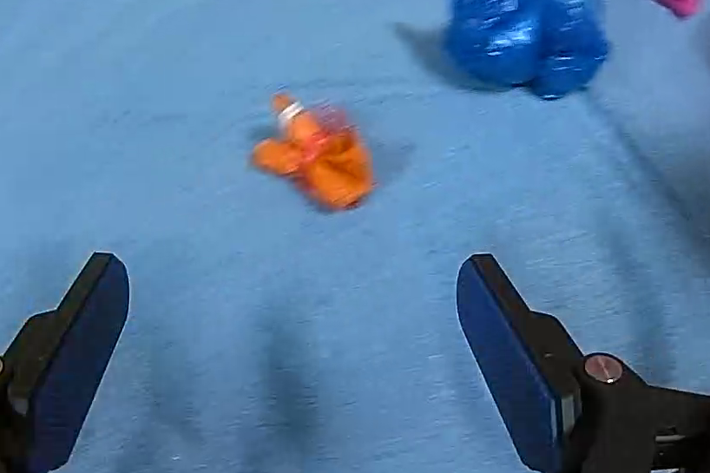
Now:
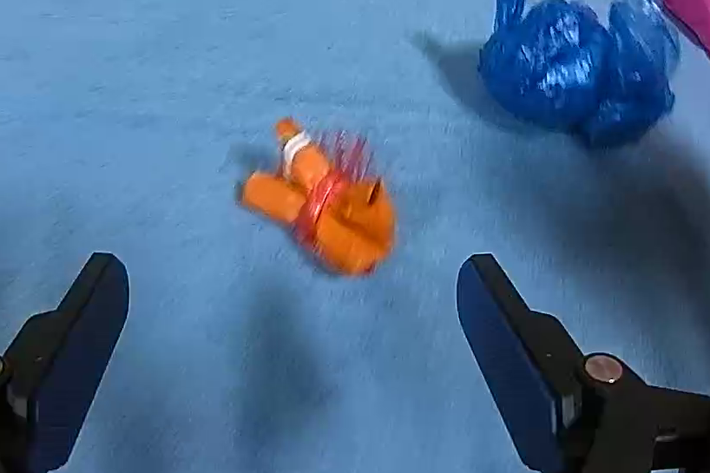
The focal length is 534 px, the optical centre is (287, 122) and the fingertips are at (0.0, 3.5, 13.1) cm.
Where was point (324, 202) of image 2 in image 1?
[316, 152]
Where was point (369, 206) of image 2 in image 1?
[352, 150]
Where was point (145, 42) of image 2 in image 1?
[166, 58]
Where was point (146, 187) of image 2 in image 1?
[176, 165]
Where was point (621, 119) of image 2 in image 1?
[565, 70]
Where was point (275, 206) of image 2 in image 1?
[278, 162]
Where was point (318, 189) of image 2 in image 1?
[311, 143]
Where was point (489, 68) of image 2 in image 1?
[450, 43]
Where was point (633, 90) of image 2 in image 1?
[569, 43]
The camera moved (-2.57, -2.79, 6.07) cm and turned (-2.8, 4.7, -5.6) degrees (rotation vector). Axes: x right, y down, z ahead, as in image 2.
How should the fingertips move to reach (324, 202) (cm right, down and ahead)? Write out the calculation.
In image 1: (316, 152)
Lens distortion: small
With the camera's turn undone = (316, 152) rotated by (2.8, -4.7, 5.6) degrees = (270, 126)
Shift in y = 126 − 202 = -76 px
Pixels from centre = 126 − 122 = 4 px
Depth = (focal length × move down − pixels from centre × move ahead) / shift = (534 × (-2.79) − 4 × 6.07) / (-76) = (-1489.86 − 24.28) / (-76) = -1514.14 / (-76) = 19.9 cm
Right of the camera = (x − centre x) × depth / focal length = (324 − 287) × 19.9 / 534 = 1.4 cm
Down from the camera = (y − centre y) × depth / focal length = (202 − 122) × 19.9 / 534 = 3.0 cm
From the fingertips = (right, down, depth) − fingertips = (1.4, 3.0, 19.9) − (0.0, 3.5, 13.1) = (1.4, -0.5, 6.8) cm
Would the fingertips close on that exact spot? no
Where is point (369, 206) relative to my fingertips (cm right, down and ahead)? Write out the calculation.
In image 1: (352, 150)
Lens distortion: small
With the camera's turn undone = (352, 150) rotated by (2.8, -4.7, 5.6) degrees = (306, 128)
Shift in y = 128 − 206 = -78 px
Pixels from centre = 128 − 122 = 6 px
Depth = (focal length × move down − pixels from centre × move ahead) / shift = (534 × (-2.79) − 6 × 6.07) / (-78) = (-1489.86 − 36.42) / (-78) = -1526.28 / (-78) = 19.6 cm
Right of the camera = (x − centre x) × depth / focal length = (369 − 287) × 19.6 / 534 = 3.0 cm
Down from the camera = (y − centre y) × depth / focal length = (206 − 122) × 19.6 / 534 = 3.1 cm
From the fingertips = (right, down, depth) − fingertips = (3.0, 3.1, 19.6) − (0.0, 3.5, 13.1) = (3.0, -0.4, 6.5) cm
Would the fingertips close on that exact spot? no
